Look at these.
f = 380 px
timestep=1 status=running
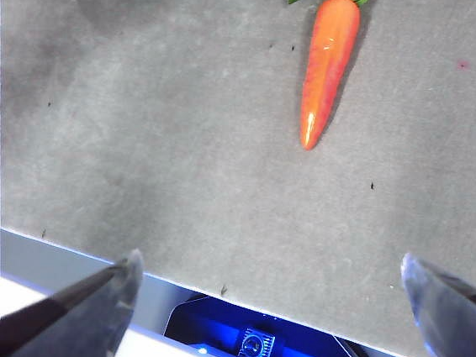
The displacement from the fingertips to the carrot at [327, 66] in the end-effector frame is 0.047 m to the right, 0.054 m up and 0.239 m forward.
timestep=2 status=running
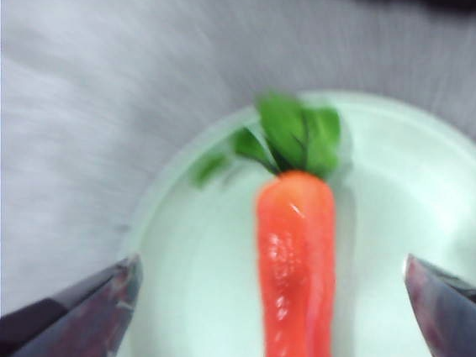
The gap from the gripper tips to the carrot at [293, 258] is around 0.036 m.
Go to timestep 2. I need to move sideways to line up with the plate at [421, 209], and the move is 0.073 m to the right.
